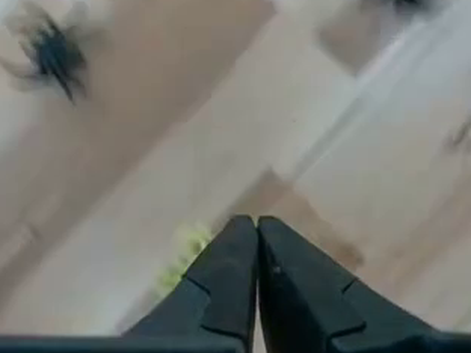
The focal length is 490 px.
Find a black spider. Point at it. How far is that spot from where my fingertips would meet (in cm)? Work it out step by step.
Where the fingertips would meet: at (260, 242), depth ≈ 11.0 cm
Black spider: at (49, 39), depth ≈ 16.5 cm
Ahead = object depth - fingertip depth = 16.5 - 11.0 = 5.5 cm
Right of the fingertips ≈ -6.6 cm
Down from the fingertips ≈ -5.9 cm
Distance = √(ahead² + right² + down²) = √(5.5² + (-6.6)² + (-5.9)²) = 10.4 cm
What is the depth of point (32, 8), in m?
0.165
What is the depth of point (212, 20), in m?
0.161
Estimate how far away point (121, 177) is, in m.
0.164
